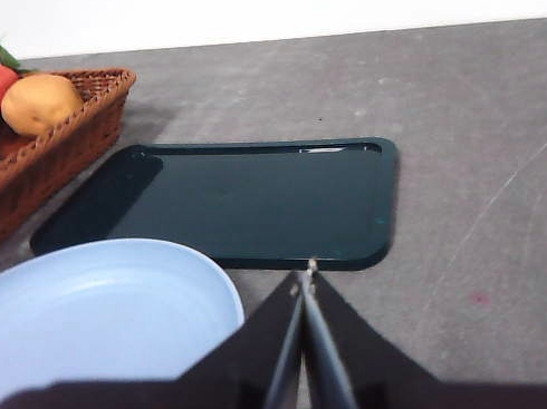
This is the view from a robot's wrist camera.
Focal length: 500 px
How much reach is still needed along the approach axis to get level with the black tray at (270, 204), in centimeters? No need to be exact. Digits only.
23
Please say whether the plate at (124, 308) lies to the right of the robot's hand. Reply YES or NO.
NO.
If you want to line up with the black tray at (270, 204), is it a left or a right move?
left
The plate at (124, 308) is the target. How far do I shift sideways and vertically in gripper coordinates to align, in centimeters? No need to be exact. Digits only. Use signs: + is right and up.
-11, -11
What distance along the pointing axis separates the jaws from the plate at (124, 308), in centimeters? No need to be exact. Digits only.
15
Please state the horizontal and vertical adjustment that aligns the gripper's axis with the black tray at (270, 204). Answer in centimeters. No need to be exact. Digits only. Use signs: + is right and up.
-2, -8
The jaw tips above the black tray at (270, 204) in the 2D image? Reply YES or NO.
NO.
